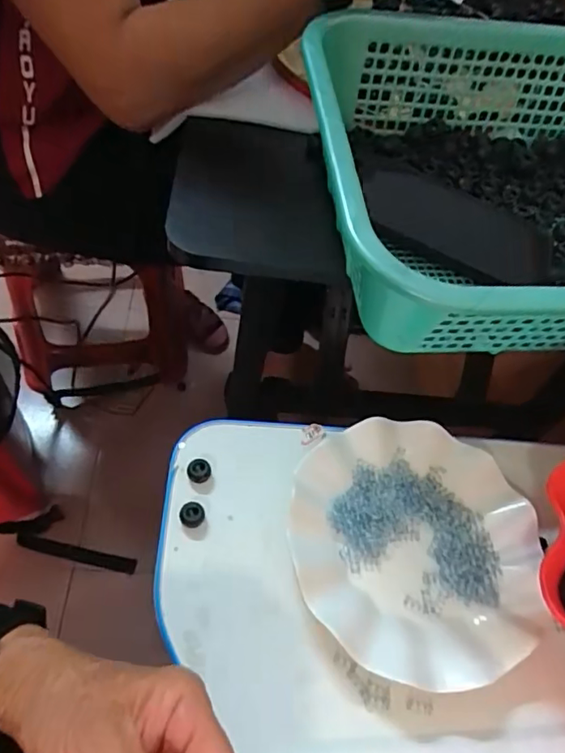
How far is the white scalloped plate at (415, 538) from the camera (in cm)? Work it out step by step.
Opposite edges: (415, 422), (415, 689)
Actual size ≈ 18.9 cm
Apparent size = 689 − 422 = 267 px
Focal length ≈ 550 px
Distance from the camera = focal length × actual size ÷ apparent size = 550 × 18.9 ÷ 267 = 38.9 cm
